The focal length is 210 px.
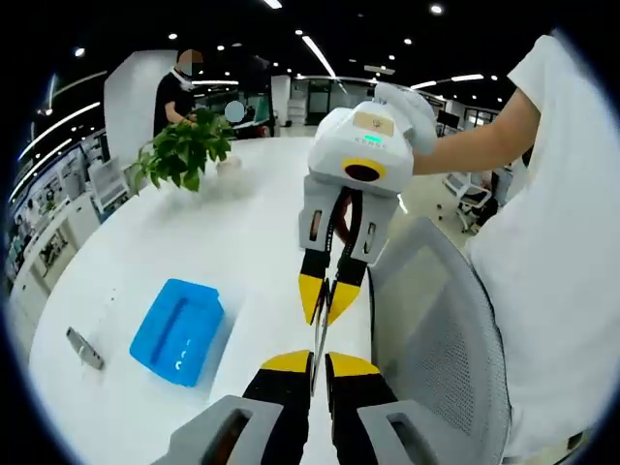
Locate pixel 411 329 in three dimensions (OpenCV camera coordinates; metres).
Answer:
(0.138, 0.120, 0.275)

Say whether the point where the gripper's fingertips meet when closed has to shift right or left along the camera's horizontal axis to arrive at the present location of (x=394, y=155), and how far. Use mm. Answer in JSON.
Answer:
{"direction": "right", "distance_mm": 38}

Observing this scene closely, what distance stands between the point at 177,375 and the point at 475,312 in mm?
393

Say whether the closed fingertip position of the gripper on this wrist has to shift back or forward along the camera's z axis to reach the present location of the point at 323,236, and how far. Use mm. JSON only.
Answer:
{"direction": "forward", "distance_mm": 52}

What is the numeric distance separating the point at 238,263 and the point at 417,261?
1.143 ft

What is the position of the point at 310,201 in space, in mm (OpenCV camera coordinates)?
(-9, -41, 164)

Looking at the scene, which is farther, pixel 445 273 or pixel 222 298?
pixel 222 298

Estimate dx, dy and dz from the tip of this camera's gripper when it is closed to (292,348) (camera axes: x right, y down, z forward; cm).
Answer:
(-4.7, 8.8, 16.8)

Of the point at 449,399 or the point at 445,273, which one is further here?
the point at 445,273

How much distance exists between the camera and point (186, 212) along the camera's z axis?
1.851 ft

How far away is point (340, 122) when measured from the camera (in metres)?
0.100

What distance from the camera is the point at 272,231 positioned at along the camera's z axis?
1.639 feet

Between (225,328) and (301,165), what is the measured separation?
2.628 ft

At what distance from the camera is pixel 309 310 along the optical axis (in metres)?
0.169

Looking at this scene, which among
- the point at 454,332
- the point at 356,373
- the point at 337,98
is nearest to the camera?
the point at 356,373

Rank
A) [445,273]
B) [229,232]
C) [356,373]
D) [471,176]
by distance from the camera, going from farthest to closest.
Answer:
[471,176], [229,232], [445,273], [356,373]

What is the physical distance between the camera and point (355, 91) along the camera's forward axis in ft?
14.273

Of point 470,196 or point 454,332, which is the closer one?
point 454,332

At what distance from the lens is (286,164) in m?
0.899

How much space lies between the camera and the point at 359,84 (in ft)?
13.736

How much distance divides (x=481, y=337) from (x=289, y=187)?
27.09 inches

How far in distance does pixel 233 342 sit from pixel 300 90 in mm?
6320

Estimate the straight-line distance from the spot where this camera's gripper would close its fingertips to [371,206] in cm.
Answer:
11.3

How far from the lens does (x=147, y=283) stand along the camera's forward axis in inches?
13.50

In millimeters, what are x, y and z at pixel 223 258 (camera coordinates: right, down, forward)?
(-217, 15, 419)

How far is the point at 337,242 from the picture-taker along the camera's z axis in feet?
1.559

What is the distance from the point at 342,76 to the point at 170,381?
21.206ft
